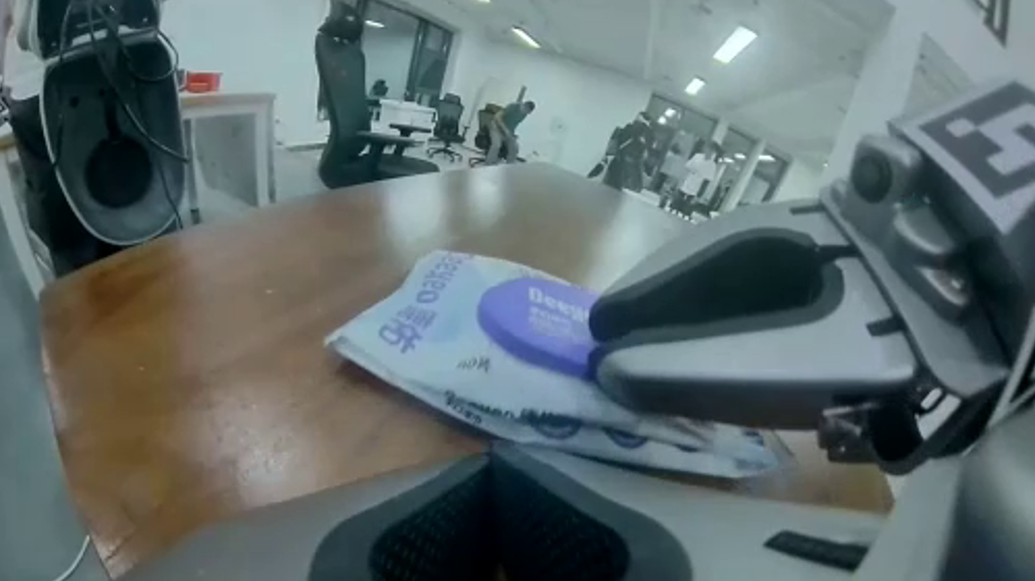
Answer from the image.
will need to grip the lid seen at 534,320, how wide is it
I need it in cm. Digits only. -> 4.8
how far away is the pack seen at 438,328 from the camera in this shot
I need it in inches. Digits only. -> 5.1
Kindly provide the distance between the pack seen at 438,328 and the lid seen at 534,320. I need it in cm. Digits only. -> 4.0
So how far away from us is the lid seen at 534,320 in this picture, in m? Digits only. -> 0.128
